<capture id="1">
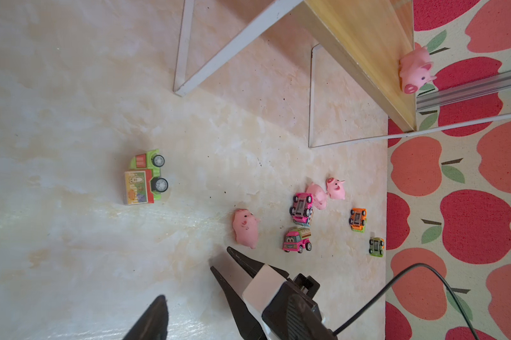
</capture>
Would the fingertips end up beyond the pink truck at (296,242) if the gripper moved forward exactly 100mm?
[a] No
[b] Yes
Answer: a
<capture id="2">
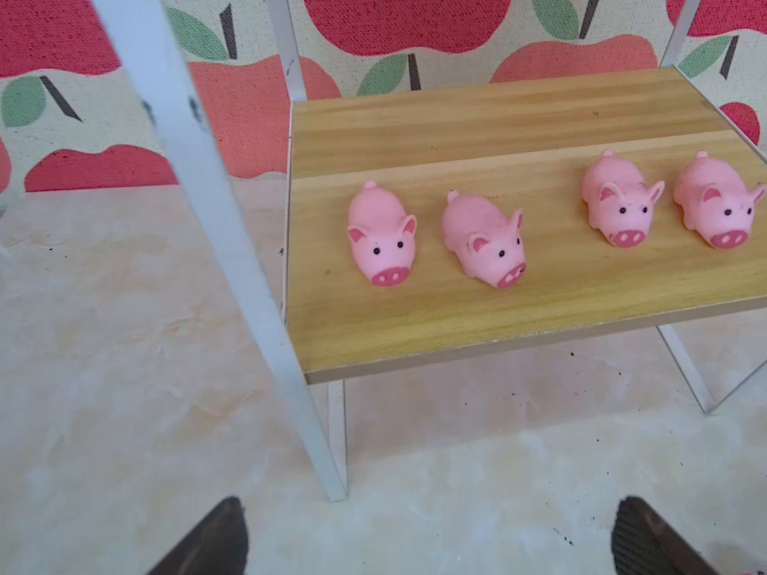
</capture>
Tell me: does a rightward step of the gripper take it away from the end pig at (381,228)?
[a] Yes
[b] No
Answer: a
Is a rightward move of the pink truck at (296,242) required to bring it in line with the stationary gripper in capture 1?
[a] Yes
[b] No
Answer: b
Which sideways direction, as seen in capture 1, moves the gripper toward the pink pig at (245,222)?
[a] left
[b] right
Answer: b
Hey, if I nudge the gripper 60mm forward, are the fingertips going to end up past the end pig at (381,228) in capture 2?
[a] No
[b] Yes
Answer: a
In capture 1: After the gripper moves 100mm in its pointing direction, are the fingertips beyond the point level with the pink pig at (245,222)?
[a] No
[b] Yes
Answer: a
